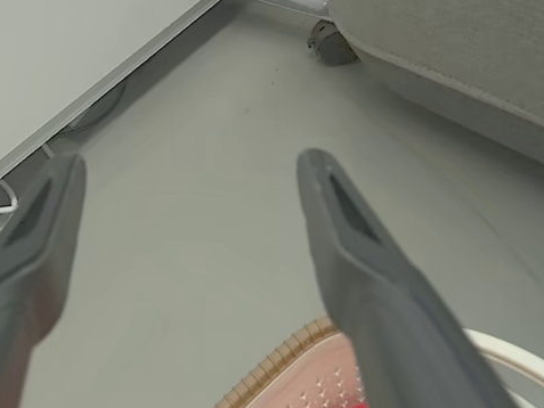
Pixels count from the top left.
How far is point (397,207) from where the picture was taken?

56.4 centimeters

Length of the straight line joining point (302,38) and point (249,94)?

11.8 centimeters

Point (302,38) nearer to the lens than point (371,124)? Return a boolean.

false

Please estimate how far point (241,301) lies from point (371,124).

24.6 centimeters

Checking: how far is point (102,129) from point (397,207)?

37.3 centimeters

